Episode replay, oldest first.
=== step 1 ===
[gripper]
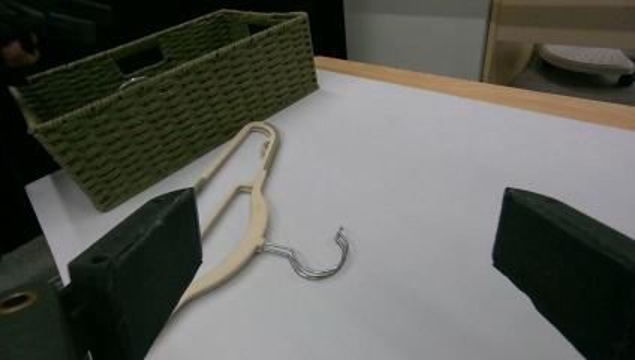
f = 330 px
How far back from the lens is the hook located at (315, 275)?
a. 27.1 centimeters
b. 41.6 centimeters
a

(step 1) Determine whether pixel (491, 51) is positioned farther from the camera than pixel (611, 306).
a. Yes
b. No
a

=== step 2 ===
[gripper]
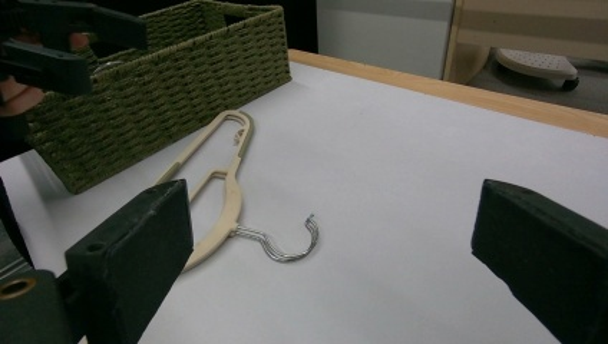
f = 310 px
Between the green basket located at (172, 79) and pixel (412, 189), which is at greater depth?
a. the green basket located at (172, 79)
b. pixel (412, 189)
a

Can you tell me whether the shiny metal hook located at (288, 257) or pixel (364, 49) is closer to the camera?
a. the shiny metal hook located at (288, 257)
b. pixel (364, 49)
a

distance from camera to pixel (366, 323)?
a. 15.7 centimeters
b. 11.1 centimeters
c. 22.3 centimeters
c

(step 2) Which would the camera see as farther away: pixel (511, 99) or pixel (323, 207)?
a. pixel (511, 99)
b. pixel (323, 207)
a

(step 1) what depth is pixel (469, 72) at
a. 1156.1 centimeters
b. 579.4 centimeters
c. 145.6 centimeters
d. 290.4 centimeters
c

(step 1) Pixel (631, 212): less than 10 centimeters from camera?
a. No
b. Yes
a

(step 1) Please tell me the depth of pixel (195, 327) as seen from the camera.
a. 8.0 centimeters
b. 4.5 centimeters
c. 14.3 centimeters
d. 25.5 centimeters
d

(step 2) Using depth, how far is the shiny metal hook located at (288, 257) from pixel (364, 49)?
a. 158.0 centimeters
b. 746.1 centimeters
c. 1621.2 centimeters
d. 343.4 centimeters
a

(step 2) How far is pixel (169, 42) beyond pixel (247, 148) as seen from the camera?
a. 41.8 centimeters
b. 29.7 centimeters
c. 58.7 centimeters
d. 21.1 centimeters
d

